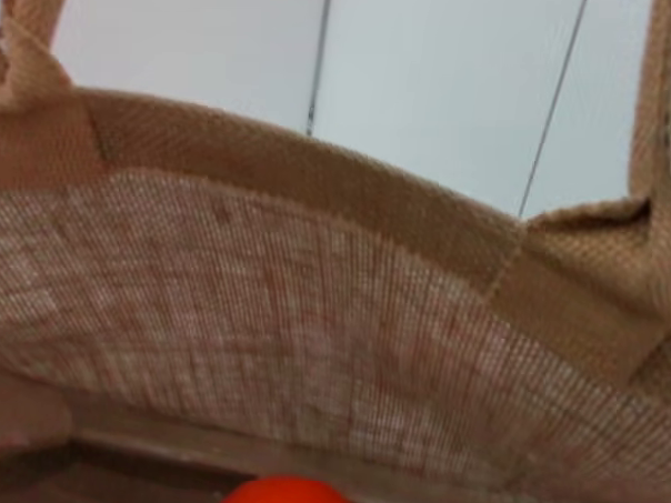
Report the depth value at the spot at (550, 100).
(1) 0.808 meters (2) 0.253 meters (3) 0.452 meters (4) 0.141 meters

3

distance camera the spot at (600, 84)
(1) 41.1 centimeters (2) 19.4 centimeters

1

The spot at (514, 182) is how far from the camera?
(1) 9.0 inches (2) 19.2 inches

2

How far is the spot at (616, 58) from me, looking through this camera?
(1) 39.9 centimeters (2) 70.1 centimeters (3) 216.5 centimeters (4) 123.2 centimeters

1

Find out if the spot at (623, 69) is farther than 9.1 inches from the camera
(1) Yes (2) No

1

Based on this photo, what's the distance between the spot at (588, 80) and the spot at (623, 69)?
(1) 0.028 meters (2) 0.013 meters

1

